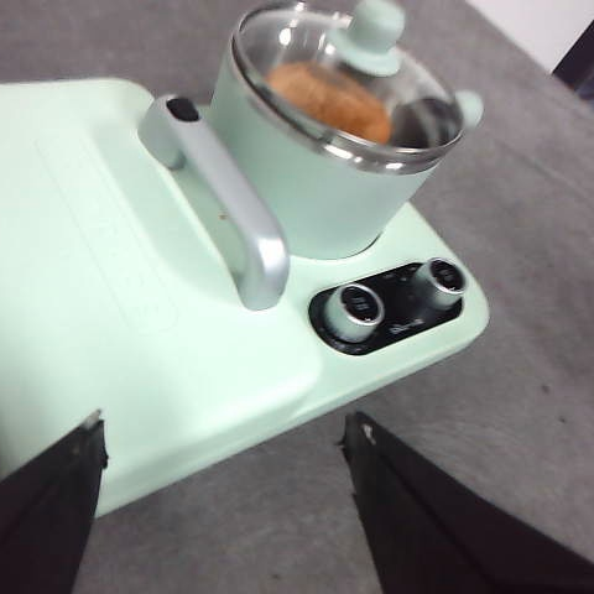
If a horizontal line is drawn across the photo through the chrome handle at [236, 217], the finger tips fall below it.
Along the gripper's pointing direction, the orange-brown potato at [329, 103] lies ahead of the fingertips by 10.8 inches.
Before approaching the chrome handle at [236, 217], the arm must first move 0.2 inches to the right and 0.3 inches up.
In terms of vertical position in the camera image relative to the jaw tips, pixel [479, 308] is further up.
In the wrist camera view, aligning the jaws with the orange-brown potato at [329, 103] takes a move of 2.5 inches to the right and 2.4 inches up.
